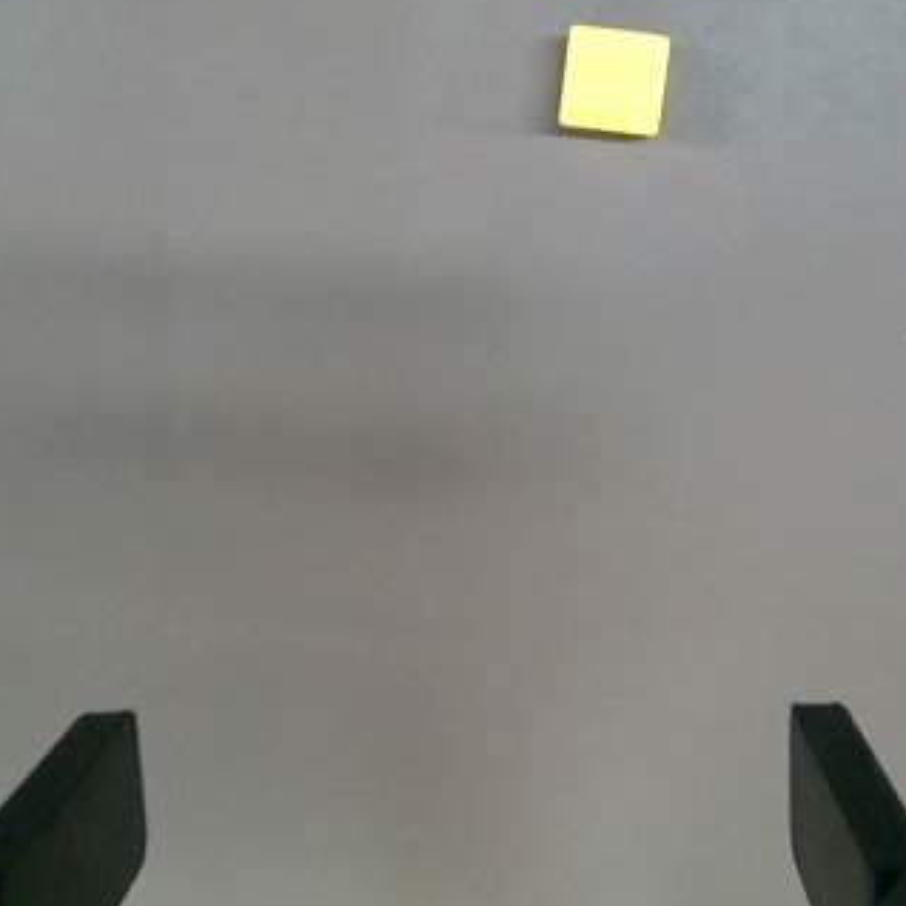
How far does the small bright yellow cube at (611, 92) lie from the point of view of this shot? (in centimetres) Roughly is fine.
Roughly 54 cm from the viewpoint.
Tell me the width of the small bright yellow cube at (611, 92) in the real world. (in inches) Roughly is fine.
About 2 in, judging by the image.
